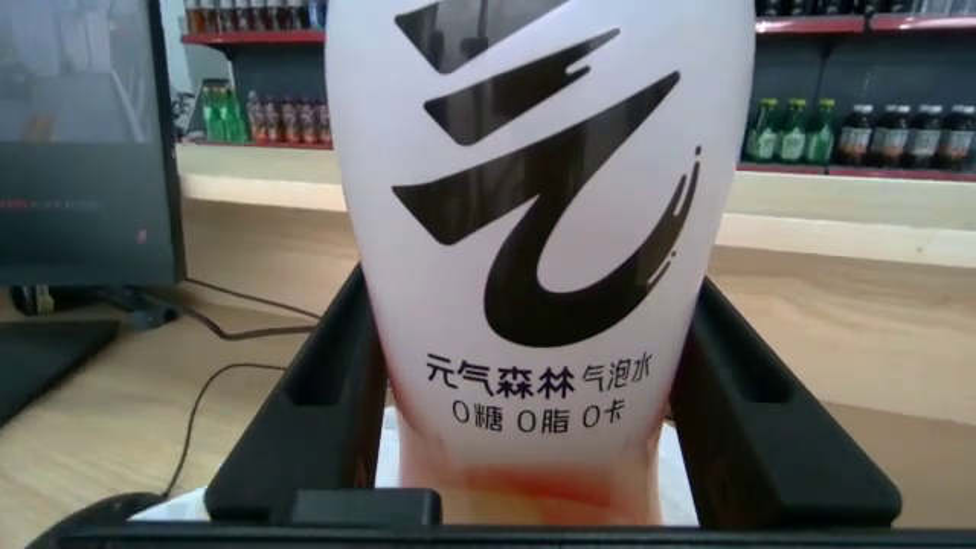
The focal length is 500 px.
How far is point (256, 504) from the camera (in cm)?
6.4
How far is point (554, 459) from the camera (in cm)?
8.4
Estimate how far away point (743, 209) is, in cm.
28.1
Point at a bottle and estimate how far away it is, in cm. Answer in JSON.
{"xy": [790, 147], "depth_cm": 156.8}
